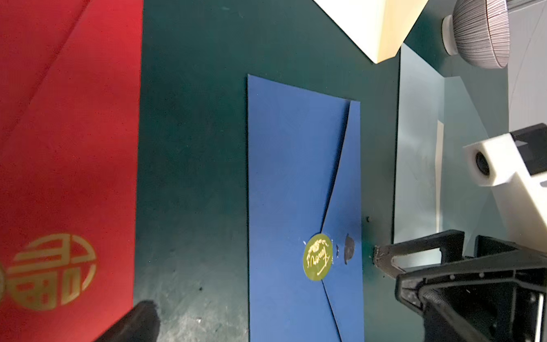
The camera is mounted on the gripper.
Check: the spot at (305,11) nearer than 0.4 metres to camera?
yes

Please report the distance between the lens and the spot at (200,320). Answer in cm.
14.3 centimetres

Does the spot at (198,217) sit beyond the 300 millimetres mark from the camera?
no

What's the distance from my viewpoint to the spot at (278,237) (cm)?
17.3 centimetres

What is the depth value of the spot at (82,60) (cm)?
11.4 centimetres

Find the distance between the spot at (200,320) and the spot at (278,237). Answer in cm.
5.9 centimetres

